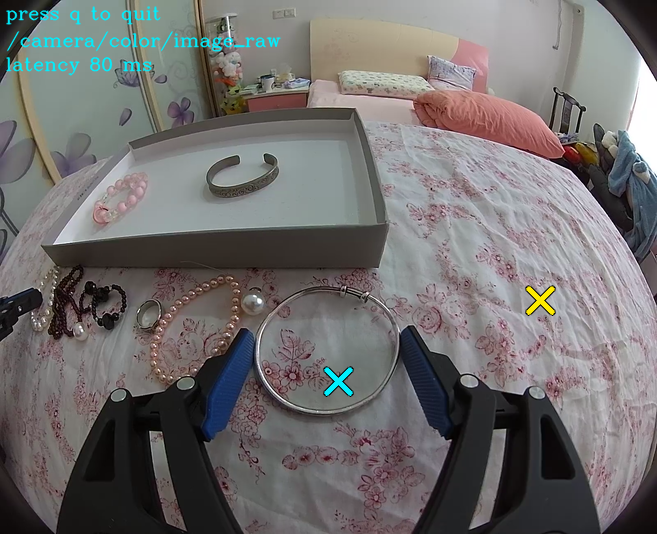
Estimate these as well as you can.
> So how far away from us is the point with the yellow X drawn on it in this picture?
The camera is 13.1 cm from the point with the yellow X drawn on it.
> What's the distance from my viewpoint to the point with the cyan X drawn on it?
11.0 cm from the camera.
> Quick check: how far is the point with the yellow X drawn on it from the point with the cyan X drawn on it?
Close to 15.0 cm.
